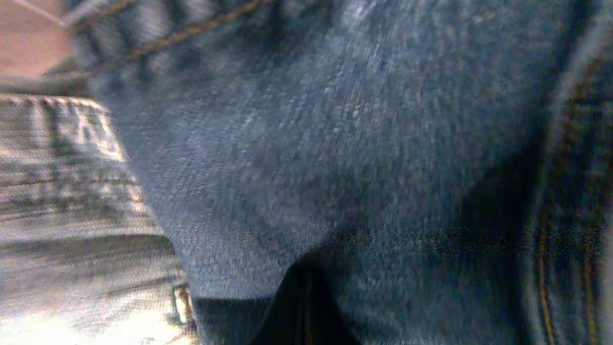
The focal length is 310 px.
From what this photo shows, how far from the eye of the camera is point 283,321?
0.063 m

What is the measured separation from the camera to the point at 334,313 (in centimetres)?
6.5

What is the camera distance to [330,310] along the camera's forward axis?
6.6 centimetres

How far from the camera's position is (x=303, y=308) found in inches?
2.70

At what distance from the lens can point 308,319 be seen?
6.5 centimetres
